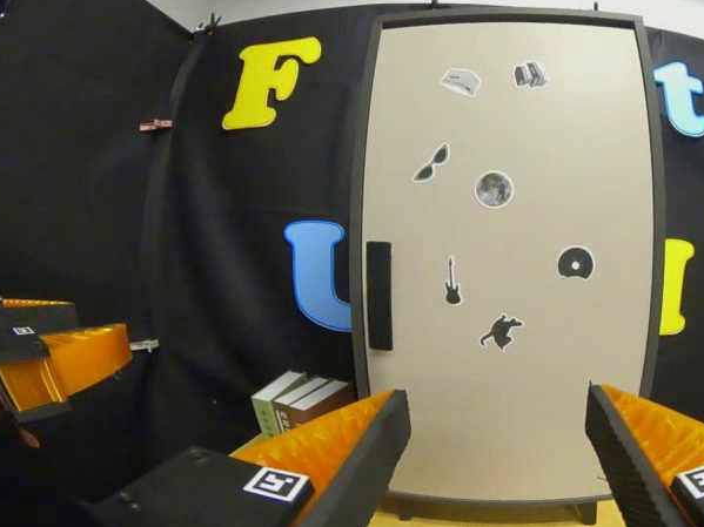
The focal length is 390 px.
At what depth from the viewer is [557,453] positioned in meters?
0.39

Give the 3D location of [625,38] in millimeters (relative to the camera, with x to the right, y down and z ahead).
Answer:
(319, -329, 299)

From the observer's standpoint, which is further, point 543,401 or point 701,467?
point 543,401

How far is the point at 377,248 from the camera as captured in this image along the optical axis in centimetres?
44.9

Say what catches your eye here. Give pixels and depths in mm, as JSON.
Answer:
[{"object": "black vertical handle", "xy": [379, 296], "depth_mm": 450}, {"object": "tall beige cabinet", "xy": [507, 262], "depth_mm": 396}]

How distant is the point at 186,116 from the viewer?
3.139 feet

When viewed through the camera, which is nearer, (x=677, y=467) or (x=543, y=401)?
(x=677, y=467)

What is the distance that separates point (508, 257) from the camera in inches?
15.54

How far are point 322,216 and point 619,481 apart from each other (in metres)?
0.89

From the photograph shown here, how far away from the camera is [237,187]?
977 mm

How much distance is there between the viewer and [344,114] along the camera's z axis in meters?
0.91

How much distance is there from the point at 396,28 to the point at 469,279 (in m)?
0.40

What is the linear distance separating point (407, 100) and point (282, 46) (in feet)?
2.47

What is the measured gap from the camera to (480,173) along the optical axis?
1.316 feet

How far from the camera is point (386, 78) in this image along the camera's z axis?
0.44m

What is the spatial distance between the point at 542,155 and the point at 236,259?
2.717 feet

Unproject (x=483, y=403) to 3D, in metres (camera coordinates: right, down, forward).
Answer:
(0.147, 0.201, 0.420)

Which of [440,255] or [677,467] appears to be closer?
[677,467]
